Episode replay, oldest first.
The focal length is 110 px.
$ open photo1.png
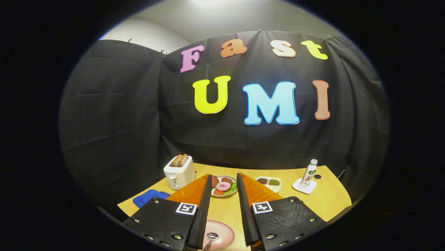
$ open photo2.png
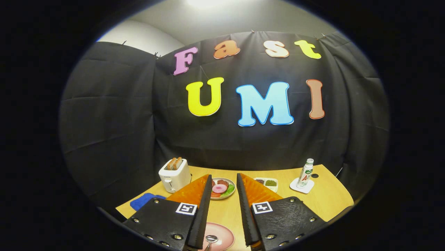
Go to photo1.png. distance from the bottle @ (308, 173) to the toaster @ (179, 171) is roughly 62 cm
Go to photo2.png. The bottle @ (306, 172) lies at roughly 41 cm from the camera.
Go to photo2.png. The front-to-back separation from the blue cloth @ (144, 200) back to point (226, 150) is 46 cm.
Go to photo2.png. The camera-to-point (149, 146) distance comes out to 87 cm.
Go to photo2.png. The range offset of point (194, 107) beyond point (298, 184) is 35 cm.
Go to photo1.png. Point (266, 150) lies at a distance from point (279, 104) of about 35 cm.
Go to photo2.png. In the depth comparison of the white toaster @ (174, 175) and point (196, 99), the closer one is the white toaster @ (174, 175).
